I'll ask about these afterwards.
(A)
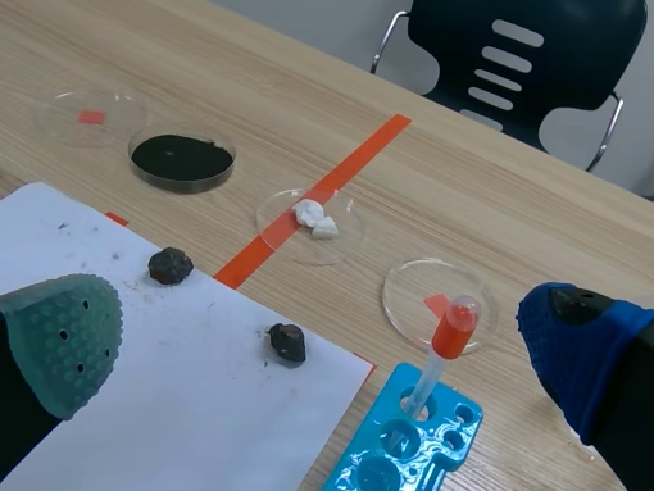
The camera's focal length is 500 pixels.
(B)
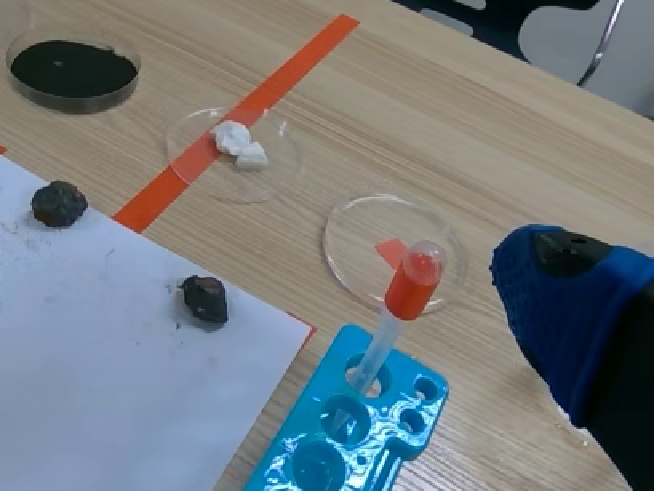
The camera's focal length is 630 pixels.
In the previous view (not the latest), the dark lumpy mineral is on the left.
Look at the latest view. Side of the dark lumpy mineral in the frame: left.
